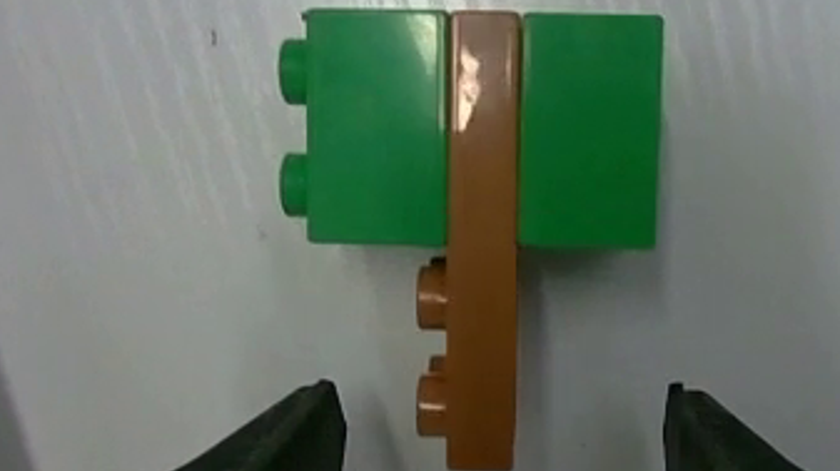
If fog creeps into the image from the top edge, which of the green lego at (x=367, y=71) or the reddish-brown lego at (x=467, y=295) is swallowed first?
The green lego.

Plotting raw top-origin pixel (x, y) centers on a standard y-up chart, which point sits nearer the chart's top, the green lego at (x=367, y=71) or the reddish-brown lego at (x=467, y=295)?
The reddish-brown lego.

